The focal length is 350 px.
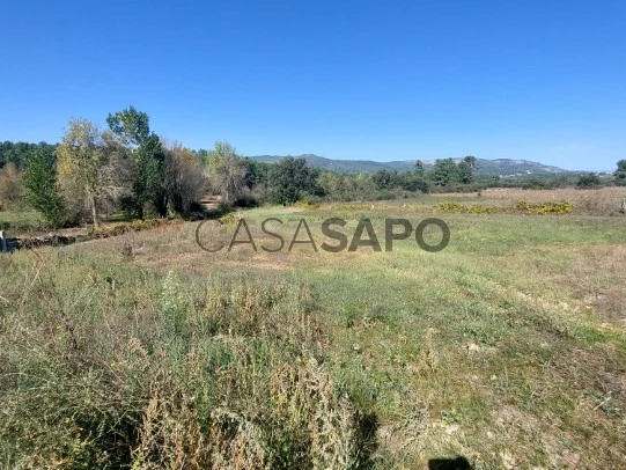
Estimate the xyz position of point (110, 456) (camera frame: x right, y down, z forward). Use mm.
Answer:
(-1323, 1451, 2348)

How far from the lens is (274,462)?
7.70 feet

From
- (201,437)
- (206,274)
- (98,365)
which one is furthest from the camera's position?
(206,274)

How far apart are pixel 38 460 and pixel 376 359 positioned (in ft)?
11.8

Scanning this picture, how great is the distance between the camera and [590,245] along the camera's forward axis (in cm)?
1098

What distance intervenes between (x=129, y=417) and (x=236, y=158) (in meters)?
46.4

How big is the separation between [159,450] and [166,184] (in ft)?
105

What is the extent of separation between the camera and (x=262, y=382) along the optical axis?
3.12 meters

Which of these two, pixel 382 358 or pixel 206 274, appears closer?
pixel 382 358

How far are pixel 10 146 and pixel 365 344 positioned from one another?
3389 inches

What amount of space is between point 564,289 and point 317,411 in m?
7.03

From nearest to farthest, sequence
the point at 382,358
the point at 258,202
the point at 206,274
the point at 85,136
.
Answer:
the point at 382,358, the point at 206,274, the point at 85,136, the point at 258,202

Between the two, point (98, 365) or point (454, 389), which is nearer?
point (98, 365)

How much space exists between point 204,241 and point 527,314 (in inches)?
493

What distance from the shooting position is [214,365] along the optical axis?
3778 millimetres

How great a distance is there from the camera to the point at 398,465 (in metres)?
2.83

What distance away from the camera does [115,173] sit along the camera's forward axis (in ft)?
88.6

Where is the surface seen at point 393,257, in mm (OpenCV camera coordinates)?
(2566, 713, 11063)

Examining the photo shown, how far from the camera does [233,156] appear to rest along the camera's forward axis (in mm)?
45878

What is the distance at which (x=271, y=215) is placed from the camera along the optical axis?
2695 centimetres

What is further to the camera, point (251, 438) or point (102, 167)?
point (102, 167)

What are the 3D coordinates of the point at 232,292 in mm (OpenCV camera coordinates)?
(-1455, 1035, 6412)

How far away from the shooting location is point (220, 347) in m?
4.24
